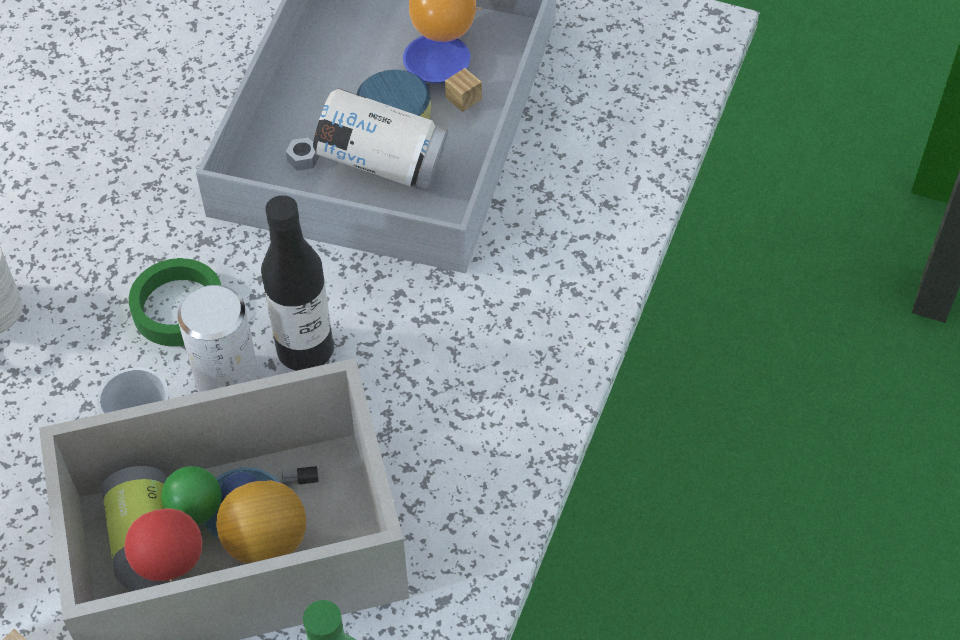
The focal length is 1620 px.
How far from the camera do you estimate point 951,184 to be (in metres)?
2.603

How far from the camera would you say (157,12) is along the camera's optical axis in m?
1.986

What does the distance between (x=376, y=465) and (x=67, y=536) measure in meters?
0.282

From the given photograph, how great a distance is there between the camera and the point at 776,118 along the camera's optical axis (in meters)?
2.755

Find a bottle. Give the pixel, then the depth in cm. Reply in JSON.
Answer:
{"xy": [295, 290], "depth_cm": 156.6}

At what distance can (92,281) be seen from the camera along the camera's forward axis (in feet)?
5.738

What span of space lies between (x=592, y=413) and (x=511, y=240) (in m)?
0.238

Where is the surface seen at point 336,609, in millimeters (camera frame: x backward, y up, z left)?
(-1272, -227, 113)

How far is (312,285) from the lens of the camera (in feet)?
5.159

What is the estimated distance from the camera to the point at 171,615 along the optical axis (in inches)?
56.44

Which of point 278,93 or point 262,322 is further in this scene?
point 278,93

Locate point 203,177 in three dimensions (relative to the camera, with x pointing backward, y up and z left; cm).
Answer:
(-174.2, 15.3, 29.7)

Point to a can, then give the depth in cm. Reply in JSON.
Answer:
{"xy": [217, 337], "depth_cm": 156.0}

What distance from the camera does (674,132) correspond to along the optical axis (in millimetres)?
1867

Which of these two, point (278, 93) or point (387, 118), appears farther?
point (278, 93)

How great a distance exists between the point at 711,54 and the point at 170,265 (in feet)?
2.272

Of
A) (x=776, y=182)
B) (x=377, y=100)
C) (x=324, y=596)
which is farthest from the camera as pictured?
(x=776, y=182)

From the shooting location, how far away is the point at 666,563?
2.272 metres

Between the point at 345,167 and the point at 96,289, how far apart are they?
310 mm
